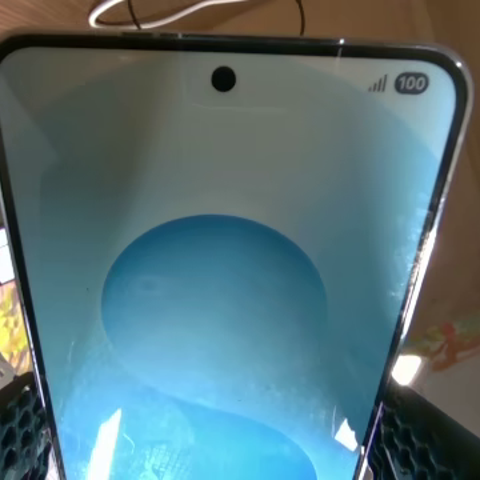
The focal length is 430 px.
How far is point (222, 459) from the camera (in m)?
0.093
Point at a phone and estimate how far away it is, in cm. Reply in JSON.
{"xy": [227, 164], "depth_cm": 6.4}
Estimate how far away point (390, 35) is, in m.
0.794
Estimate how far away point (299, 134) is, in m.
0.062
